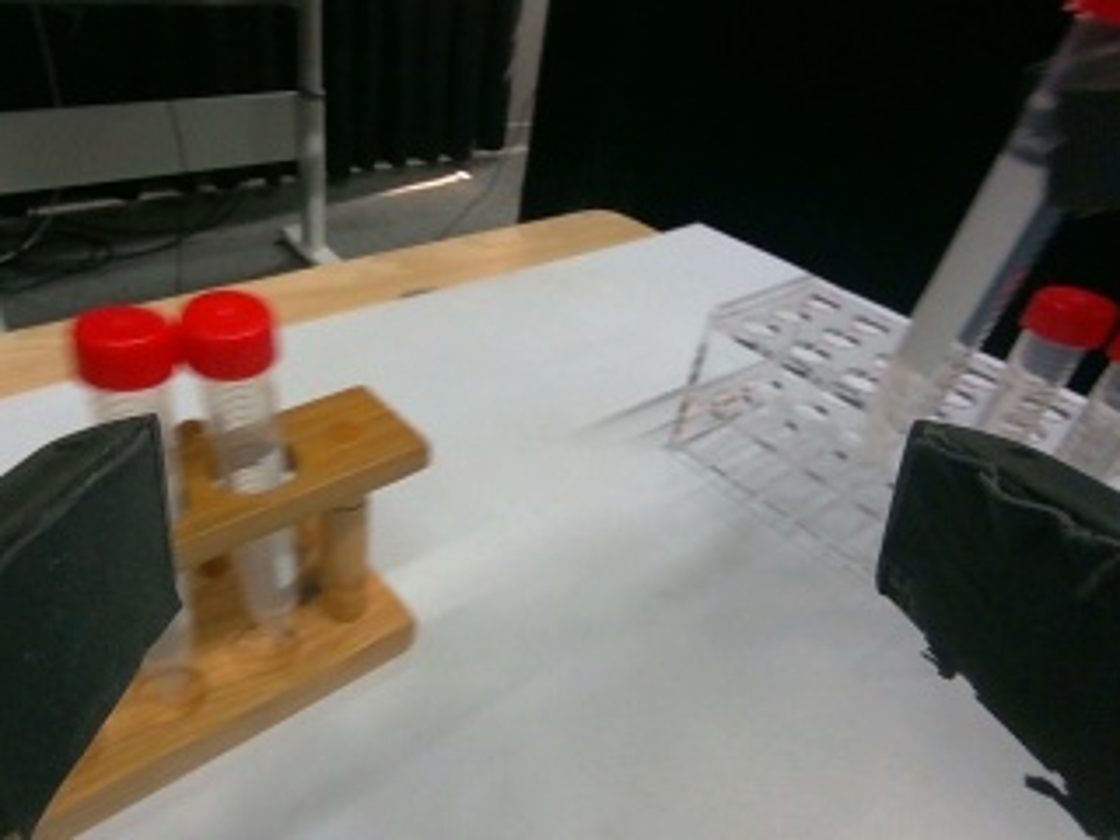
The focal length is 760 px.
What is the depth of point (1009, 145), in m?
0.162
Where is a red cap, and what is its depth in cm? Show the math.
Pixel: (225, 316)
Endpoints: (183, 336), (274, 336)
Size in pixels = 274 - 183 = 91 px
Physical size ≈ 1.8 cm
Distance = focal length * physical size / size in pixels = 760 * 1.8 / 91 = 15.0 cm
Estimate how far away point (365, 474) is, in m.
0.201
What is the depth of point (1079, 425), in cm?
23.8
